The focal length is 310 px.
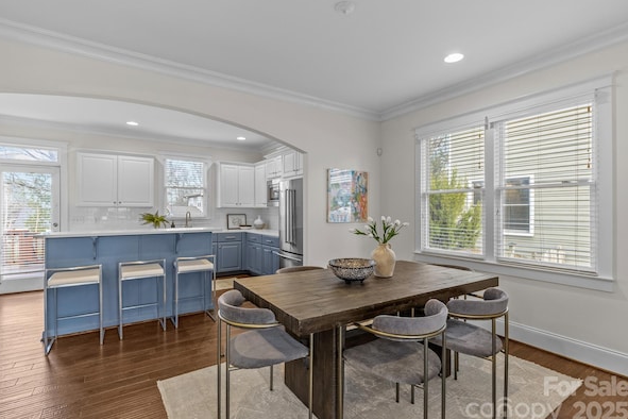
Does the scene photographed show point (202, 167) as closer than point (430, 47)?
No

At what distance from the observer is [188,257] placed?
12.8 ft

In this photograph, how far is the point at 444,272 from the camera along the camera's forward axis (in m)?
2.66

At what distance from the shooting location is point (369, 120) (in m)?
4.69

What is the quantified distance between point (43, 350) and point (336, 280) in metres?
2.98

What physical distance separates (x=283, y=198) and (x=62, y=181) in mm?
3789

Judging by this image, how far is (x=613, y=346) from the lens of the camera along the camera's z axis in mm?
2611

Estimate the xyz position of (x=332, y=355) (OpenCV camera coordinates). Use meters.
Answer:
(0.11, 0.89, 1.89)

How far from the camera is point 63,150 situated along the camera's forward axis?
17.5 ft

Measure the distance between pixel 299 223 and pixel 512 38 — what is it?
3.15 m

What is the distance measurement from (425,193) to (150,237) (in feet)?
11.6

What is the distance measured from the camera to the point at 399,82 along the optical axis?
3585 millimetres

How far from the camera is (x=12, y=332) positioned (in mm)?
3459

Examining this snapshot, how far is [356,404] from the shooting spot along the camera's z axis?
2141 millimetres

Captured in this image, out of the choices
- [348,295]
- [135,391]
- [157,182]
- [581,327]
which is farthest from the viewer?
[157,182]

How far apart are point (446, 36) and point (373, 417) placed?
2.94m

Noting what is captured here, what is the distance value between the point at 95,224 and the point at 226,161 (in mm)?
2707

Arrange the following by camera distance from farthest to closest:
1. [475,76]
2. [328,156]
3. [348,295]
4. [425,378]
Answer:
[328,156] > [475,76] > [348,295] > [425,378]

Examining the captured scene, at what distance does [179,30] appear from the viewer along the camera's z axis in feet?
8.29

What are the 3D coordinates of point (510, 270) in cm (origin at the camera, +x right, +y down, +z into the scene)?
(206, 64, 327)

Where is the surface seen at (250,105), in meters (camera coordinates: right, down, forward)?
(-0.74, -1.20, 3.62)

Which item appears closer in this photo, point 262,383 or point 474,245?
point 262,383

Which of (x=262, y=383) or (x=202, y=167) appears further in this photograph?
(x=202, y=167)
